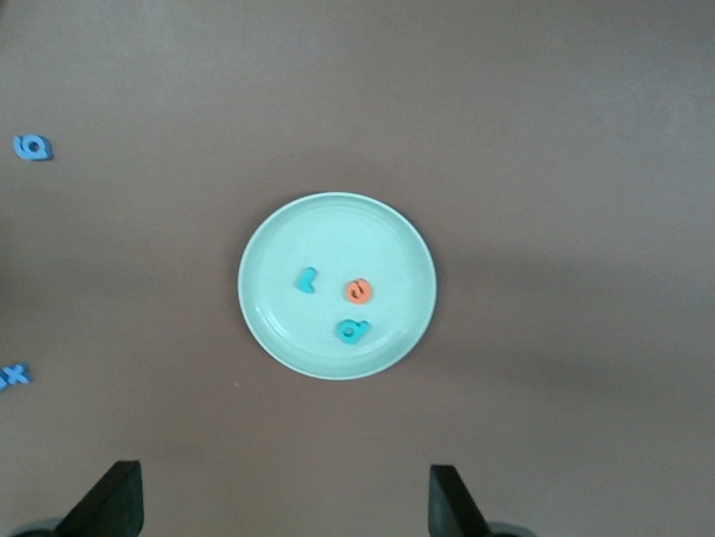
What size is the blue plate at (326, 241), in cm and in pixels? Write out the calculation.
Physical size ≈ 19.7 cm
Edge pixels: (239, 286), (435, 286)
Size in the image = 435 - 239 = 196 px
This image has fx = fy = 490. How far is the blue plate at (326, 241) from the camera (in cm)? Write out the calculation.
Depth = focal length × physical size / size in the image = 490 × 19.7 / 196 = 49.2 cm
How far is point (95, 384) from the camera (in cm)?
58.0
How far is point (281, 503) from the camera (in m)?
0.61
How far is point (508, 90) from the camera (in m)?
0.45
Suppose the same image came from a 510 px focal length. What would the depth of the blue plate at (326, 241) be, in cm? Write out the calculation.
Depth = focal length × physical size / size in the image = 510 × 19.7 / 196 = 51.3 cm
